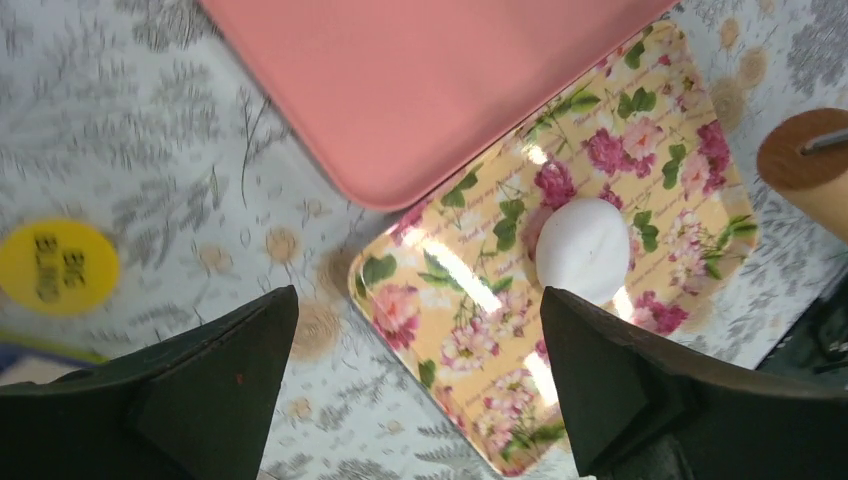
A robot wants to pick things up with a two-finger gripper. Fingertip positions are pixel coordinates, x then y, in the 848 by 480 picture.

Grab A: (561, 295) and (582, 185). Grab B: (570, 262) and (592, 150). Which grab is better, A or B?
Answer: A

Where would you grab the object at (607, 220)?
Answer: [[559, 297], [591, 182]]

